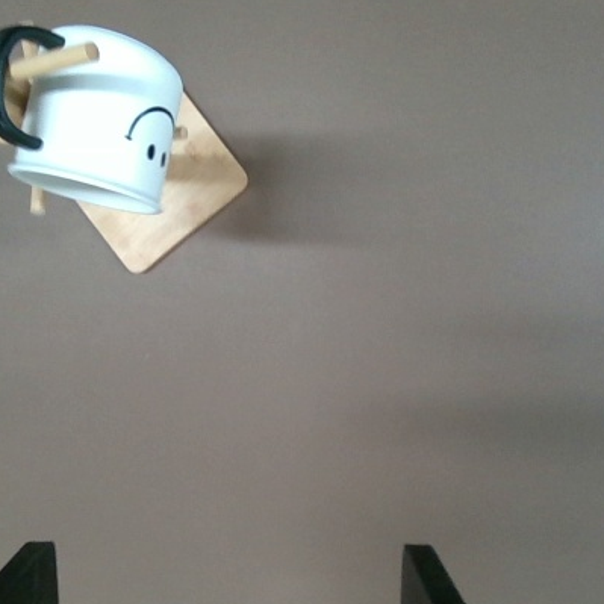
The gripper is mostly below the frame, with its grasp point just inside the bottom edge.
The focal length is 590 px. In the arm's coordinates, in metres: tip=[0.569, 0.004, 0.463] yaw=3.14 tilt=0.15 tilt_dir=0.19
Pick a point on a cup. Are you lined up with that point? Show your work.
Cup: pixel (96, 136)
Going straight down, the gripper lands at: (321, 361)
Gap right in the picture ≈ -0.107 m
Gap up in the picture ≈ 0.165 m
Picture right, in the arm's axes = (cos(yaw), sin(yaw)) = (cos(3.14), sin(3.14)) = (-1.000, 0.002)
Picture up, in the arm's axes = (-sin(yaw), cos(yaw)) = (-0.002, -1.000)
Move = gap right × picture right + gap up × picture up = -0.107 × (-1.000, 0.002) + 0.165 × (-0.002, -1.000) = (0.107, -0.165) m
Goal = tip + move = (0.569, 0.004) + (0.107, -0.165) = (0.676, -0.161) m
Length of the move = √(0.107² + (-0.165)²) = 0.197 m
Lined up (within 0.02 m)? 0.197 ≥ 0.02, so no
